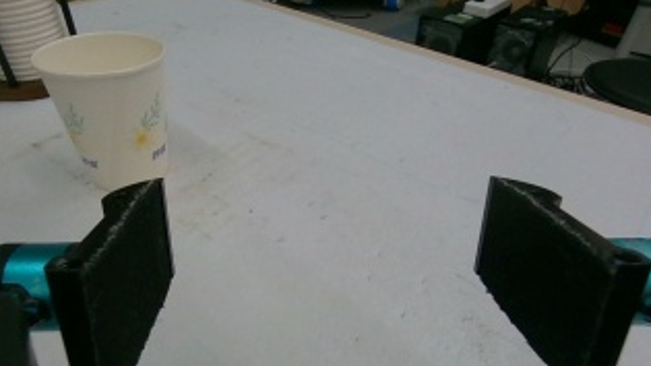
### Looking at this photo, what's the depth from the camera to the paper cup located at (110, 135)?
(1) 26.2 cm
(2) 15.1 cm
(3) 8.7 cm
1

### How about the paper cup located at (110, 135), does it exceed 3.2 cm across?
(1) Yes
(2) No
1

